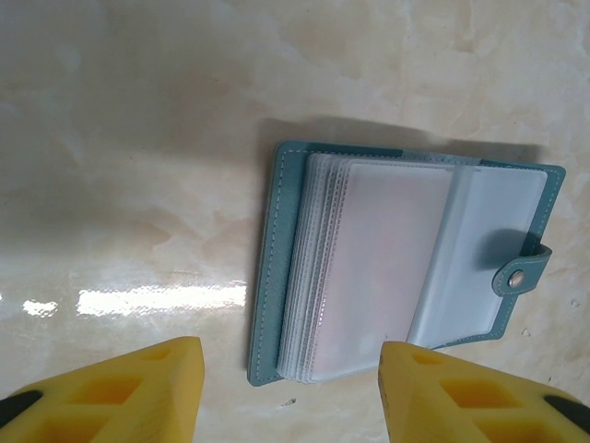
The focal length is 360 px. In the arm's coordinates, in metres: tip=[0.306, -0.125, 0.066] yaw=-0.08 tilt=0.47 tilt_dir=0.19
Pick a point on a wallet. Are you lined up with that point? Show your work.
Wallet: at (392, 245)
Where the gripper would land: (230, 271)
Offset right in the image ≈ 0.063 m
Offset up in the image ≈ 0.007 m
Image right, in the arm's axes = (cos(yaw), sin(yaw)) = (cos(-0.08), sin(-0.08)) = (0.997, -0.080)
Image up, in the arm's axes = (-sin(yaw), cos(yaw)) = (0.080, 0.997)
Move = offset right × image right + offset up × image up = 0.063 × (0.997, -0.080) + 0.007 × (0.080, 0.997) = (0.063, 0.002) m
New position = tip + move = (0.306, -0.125) + (0.063, 0.002) = (0.369, -0.123) m
Distance to move = √(0.063² + 0.002²) = 0.063 m
Lined up (within 0.02 m)? 0.063 ≥ 0.02, so no
